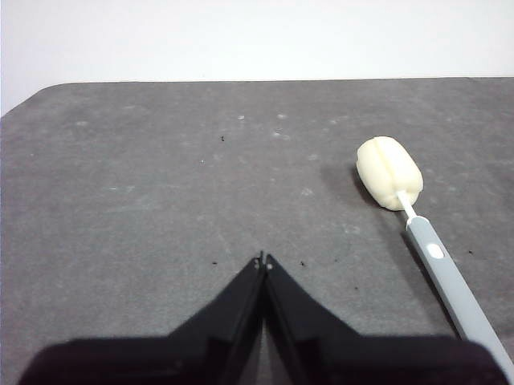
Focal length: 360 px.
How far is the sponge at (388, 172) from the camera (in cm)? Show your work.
Real size: about 5.1 cm
Endpoints: (366, 187), (411, 159)
Size in pixels = sqrt((411 - 366)^2 + (187 - 159)^2) = 53 px
Depth = focal length * real size / size in pixels = 360 * 5.1 / 53 = 34.6 cm
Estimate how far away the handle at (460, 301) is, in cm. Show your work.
Real size: about 2.0 cm
Endpoints: (447, 310), (473, 295)
Size in pixels = sqrt((473 - 447)^2 + (310 - 295)^2) = 30 px
Depth = focal length * real size / size in pixels = 360 * 2.0 / 30 = 24.0 cm
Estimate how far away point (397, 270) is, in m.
0.295
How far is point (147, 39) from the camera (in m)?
0.663
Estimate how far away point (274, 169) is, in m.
0.432
